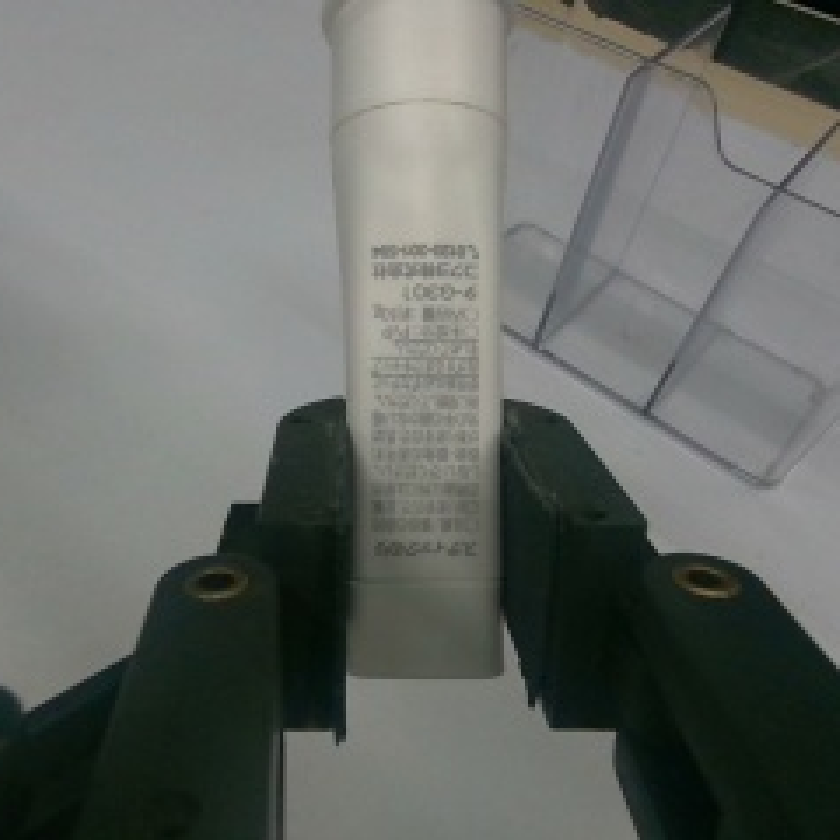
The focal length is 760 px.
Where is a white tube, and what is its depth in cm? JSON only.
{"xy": [418, 316], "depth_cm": 8.1}
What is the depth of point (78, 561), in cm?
19.7
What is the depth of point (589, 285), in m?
0.225
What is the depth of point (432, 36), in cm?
8.0
